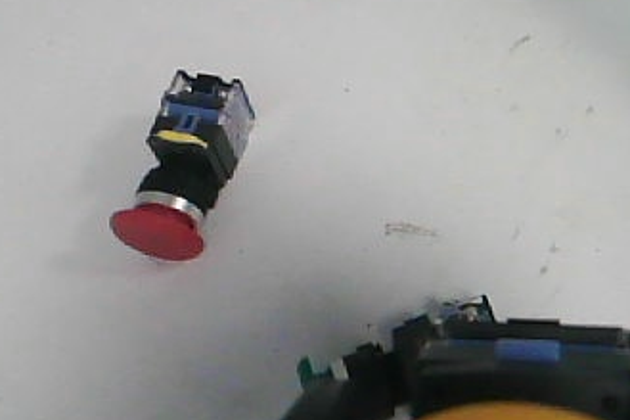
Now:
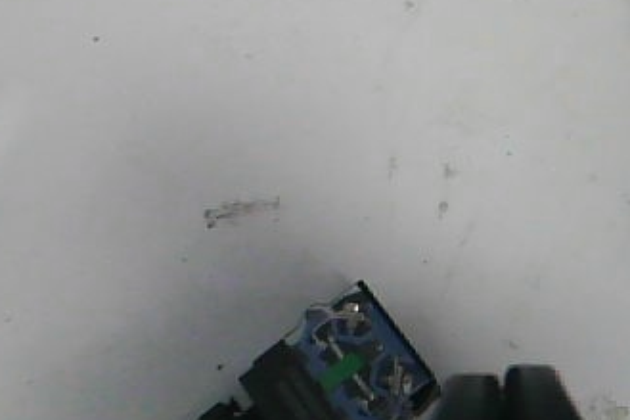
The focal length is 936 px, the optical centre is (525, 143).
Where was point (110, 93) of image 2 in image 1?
[346, 127]
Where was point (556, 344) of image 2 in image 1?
hidden
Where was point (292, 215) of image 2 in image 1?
[442, 244]
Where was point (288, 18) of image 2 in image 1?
[476, 115]
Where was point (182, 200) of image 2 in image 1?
[373, 211]
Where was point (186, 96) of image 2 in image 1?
[395, 145]
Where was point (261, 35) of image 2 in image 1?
[455, 120]
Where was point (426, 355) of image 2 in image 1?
hidden
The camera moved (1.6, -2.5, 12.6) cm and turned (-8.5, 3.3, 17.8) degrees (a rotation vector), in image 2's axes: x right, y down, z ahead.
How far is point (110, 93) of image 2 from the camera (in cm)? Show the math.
Same point in image 1: (346, 127)
Lens distortion: small
Corrected for the turn = (346, 127) rotated by (8.5, -3.3, -17.8) degrees = (270, 53)
Shift in x = 270 - 110 = 160 px
Pixels from centre = 270 - 525 = -255 px
Depth = (focal length * move right - pixels from centre * move ahead) / shift = (936 * 1.6 - (-255) * 12.6) / 160 = (1497.6 - (-3213)) / 160 = 4710.6 / 160 = 29.4 cm
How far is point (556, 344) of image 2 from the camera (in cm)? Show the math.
Same point in image 1: hidden, so can't triangulate
Depth by eye ≈ 26.1 cm
